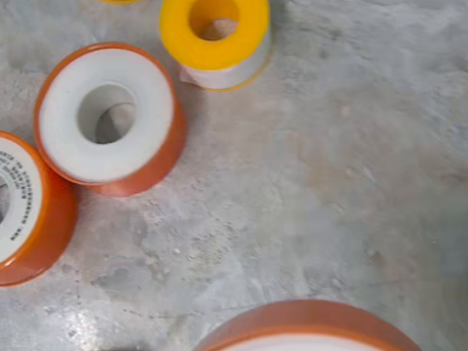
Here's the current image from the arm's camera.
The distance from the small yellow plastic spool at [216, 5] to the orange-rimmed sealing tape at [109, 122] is 0.085 meters.
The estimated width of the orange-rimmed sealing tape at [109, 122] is 0.079 meters.
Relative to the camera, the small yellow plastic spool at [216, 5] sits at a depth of 0.256 meters.
